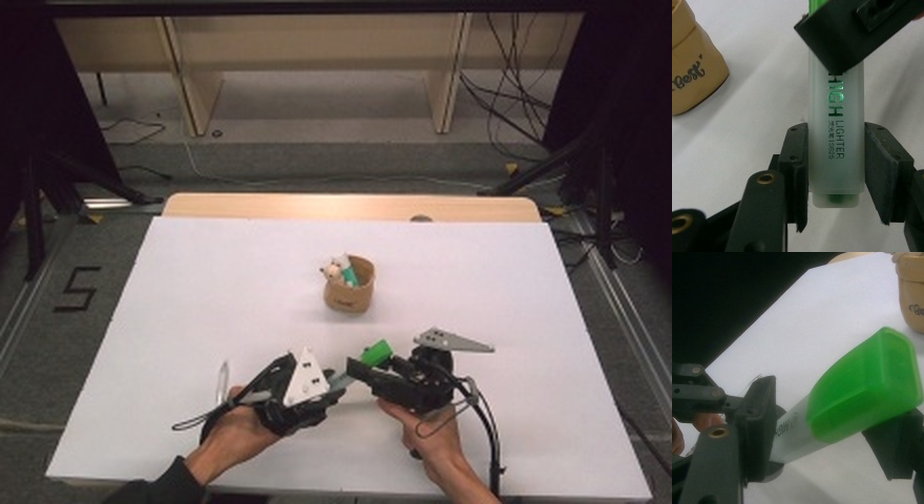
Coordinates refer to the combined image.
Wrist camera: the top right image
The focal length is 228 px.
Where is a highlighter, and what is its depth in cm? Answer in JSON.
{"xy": [836, 138], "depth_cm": 8.0}
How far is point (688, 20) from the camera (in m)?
0.17
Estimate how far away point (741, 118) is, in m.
0.20
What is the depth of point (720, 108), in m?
0.21
